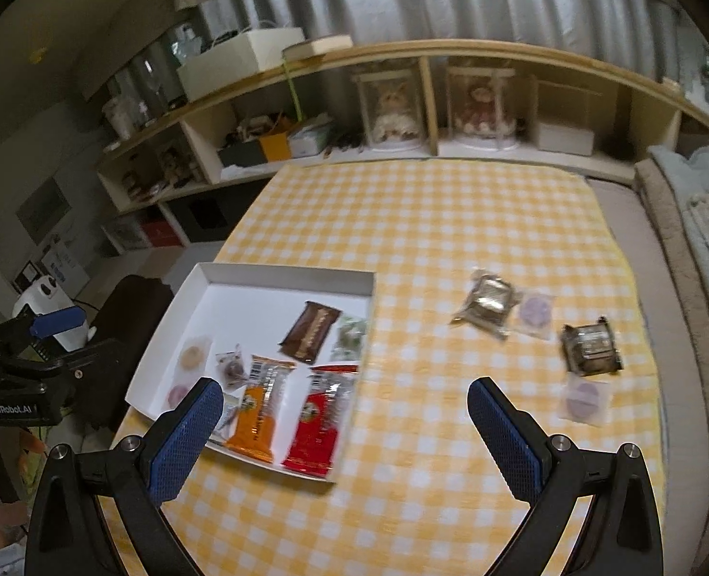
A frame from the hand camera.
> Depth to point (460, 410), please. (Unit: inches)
around 12.0 inches
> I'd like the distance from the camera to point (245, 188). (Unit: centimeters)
around 87.1 centimeters
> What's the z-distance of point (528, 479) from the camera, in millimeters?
around 59 millimeters
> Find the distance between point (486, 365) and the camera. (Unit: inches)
around 13.2 inches
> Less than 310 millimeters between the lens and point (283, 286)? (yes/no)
no
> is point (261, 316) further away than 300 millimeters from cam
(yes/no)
yes
